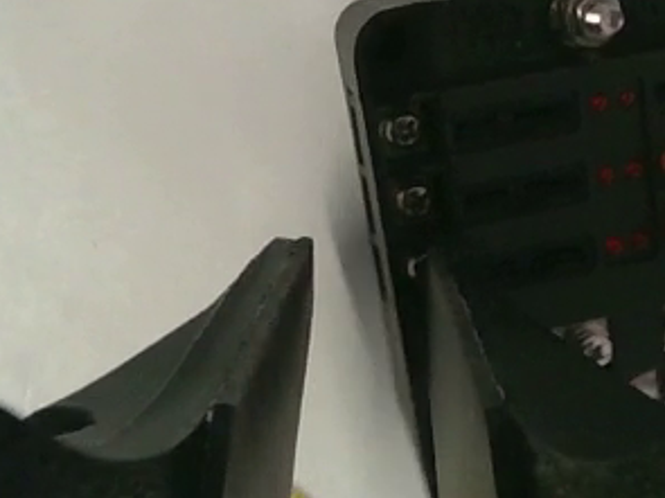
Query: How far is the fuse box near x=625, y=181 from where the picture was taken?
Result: 14.4 centimeters from the camera.
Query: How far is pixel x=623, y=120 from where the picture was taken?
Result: 14.0 centimeters from the camera.
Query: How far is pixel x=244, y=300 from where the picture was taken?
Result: 11.2 centimeters from the camera.
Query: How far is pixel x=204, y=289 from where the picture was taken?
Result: 17.1 centimeters from the camera.
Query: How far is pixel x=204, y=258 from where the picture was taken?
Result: 16.9 centimeters from the camera.
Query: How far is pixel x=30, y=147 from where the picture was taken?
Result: 16.0 centimeters from the camera.
